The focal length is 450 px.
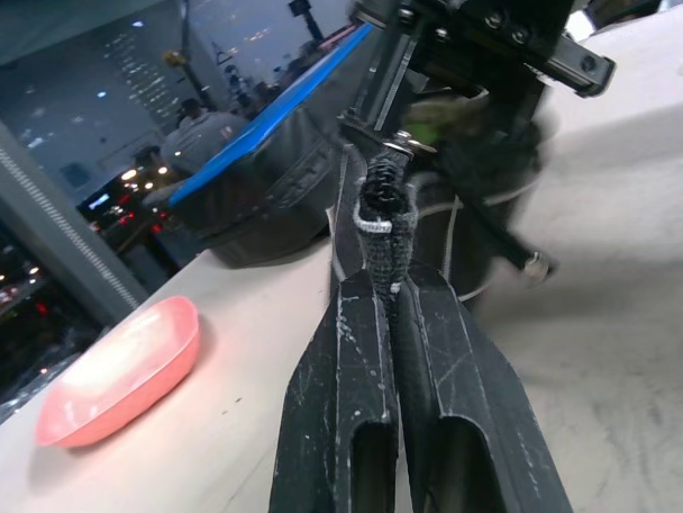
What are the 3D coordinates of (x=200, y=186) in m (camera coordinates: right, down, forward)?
(-0.142, -0.071, 0.450)

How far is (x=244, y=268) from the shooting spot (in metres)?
0.523

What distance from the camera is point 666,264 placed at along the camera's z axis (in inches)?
8.52

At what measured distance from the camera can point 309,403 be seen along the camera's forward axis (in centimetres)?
6.3

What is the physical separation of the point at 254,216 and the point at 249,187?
3.8 cm

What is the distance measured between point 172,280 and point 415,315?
0.628m

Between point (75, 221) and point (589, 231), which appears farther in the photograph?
point (75, 221)

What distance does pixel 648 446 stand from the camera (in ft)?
0.519

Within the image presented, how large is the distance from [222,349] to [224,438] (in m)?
0.112

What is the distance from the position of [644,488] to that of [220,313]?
1.234 ft

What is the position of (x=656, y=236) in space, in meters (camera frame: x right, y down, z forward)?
(0.169, -0.011, 0.235)

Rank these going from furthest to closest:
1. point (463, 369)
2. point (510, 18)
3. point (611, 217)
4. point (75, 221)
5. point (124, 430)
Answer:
point (75, 221), point (124, 430), point (611, 217), point (510, 18), point (463, 369)

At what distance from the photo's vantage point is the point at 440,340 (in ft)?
0.220

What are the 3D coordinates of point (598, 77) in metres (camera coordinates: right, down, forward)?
(0.091, -0.064, 0.156)

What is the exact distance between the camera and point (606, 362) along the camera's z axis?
0.191 metres

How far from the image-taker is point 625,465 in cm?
15.7

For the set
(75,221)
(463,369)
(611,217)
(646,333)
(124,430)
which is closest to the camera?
(463,369)

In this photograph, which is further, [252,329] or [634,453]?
[252,329]

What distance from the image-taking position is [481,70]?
15.2 cm

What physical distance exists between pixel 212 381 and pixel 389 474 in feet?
1.025

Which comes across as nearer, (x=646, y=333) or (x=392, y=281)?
(x=392, y=281)

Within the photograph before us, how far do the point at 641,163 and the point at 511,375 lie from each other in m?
0.303

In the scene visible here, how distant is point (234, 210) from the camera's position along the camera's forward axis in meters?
0.455
